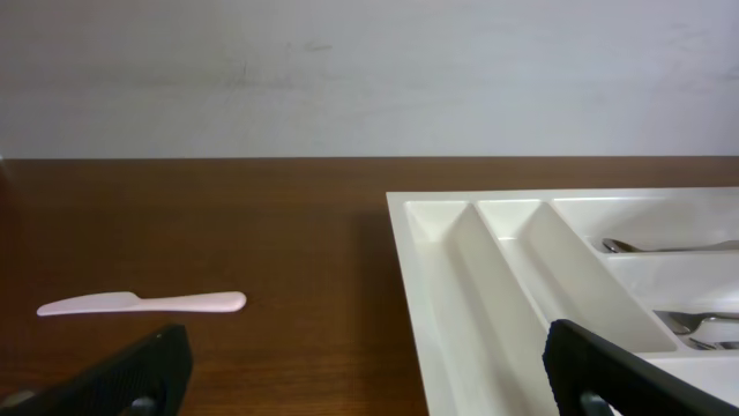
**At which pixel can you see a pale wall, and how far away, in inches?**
[370, 69], 22 in

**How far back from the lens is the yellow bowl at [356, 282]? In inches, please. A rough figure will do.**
can't see any yellow bowl

